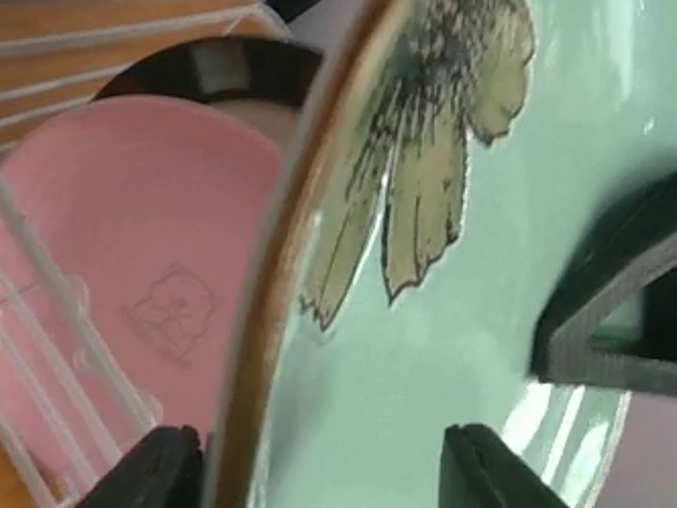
How far off is point [147, 84] from whoever took this picture? A rough figure will do. Reply in plain English.
Estimated at 38cm.

For this image, determine the depth of point [35, 496]. A rough figure will do. Reply in plain English.
38cm.

Verify: point [643, 270] has smaller depth from the camera than point [121, 9].
yep

What distance separates point [121, 9] from point [100, 419]? A rough figure will do. Reply in plain English.
That's roughly 37cm.

80cm: is point [100, 419] farther than that from the camera?
nope

